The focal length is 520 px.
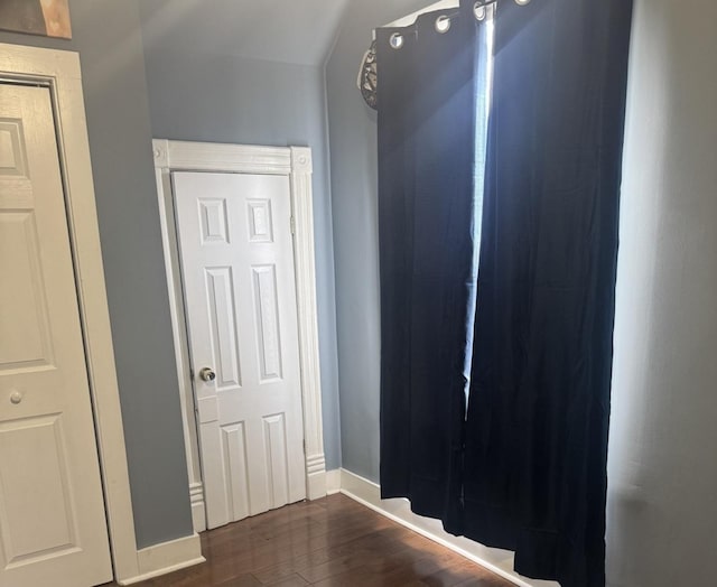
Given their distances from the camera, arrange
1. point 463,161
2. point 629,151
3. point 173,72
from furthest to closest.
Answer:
point 173,72 > point 463,161 > point 629,151

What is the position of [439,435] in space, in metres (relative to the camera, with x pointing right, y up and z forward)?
(0.35, -0.61, 2.26)

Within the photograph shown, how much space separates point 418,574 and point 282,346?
1322 millimetres

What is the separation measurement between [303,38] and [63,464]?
2.31m

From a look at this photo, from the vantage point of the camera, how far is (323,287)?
9.95 ft

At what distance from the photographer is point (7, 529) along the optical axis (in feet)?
6.98

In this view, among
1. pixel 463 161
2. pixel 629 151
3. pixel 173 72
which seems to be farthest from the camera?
pixel 173 72

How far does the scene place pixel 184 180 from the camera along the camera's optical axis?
254cm

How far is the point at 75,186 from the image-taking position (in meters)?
2.08

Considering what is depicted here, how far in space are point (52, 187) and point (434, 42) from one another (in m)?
1.62

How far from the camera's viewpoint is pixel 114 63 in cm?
212

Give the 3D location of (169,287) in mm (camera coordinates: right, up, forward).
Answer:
(-926, 30, 2564)

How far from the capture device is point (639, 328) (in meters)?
1.72

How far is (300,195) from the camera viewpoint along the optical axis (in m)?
2.87

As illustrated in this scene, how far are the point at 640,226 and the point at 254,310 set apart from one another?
6.16 feet

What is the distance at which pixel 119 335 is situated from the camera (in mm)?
2232

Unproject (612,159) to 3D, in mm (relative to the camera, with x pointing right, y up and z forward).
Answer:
(787, 415, 1620)

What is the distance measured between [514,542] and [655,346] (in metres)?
0.95

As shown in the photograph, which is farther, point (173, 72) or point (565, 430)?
point (173, 72)

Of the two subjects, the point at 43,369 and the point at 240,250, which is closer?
the point at 43,369

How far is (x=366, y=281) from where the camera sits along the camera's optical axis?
9.29 ft

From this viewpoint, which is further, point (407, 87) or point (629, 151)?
point (407, 87)

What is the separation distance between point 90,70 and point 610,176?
1.97m
